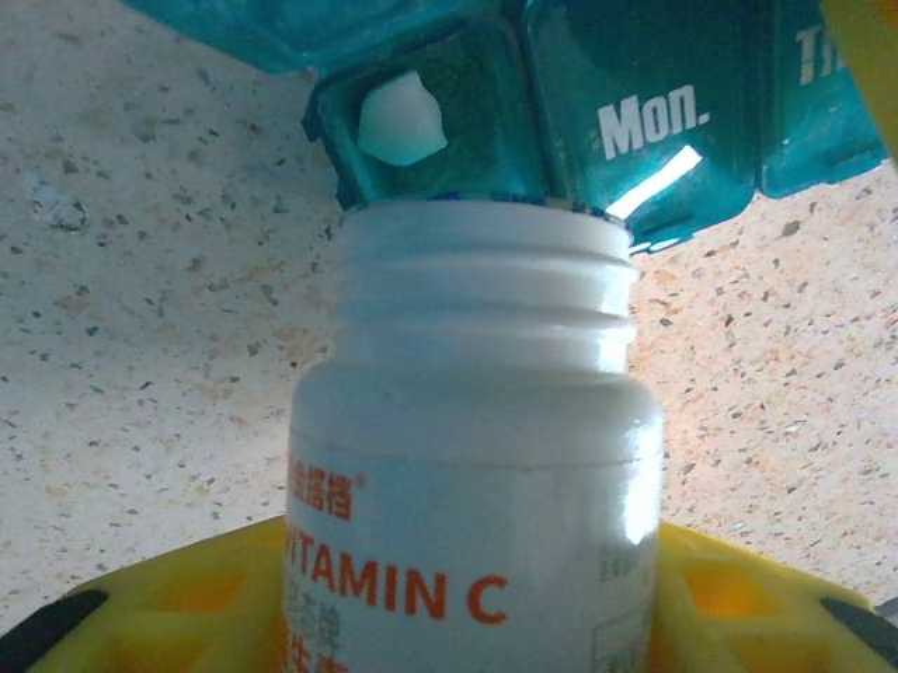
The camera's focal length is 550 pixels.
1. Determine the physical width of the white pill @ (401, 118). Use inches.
Around 0.5 in
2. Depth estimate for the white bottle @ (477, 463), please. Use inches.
Around 1.8 in
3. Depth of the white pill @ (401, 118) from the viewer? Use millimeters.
Around 73 mm
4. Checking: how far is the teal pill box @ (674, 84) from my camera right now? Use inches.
Around 2.7 in
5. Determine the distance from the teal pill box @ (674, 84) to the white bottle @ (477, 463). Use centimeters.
Around 5.6 cm
